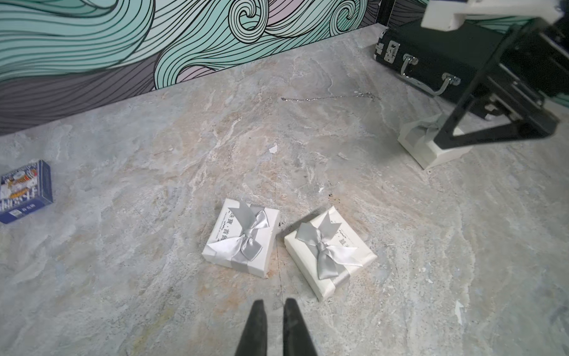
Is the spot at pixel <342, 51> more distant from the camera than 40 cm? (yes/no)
yes
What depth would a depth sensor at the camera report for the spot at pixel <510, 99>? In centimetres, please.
19.4 cm
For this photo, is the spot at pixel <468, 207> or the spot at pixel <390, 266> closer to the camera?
the spot at pixel <390, 266>
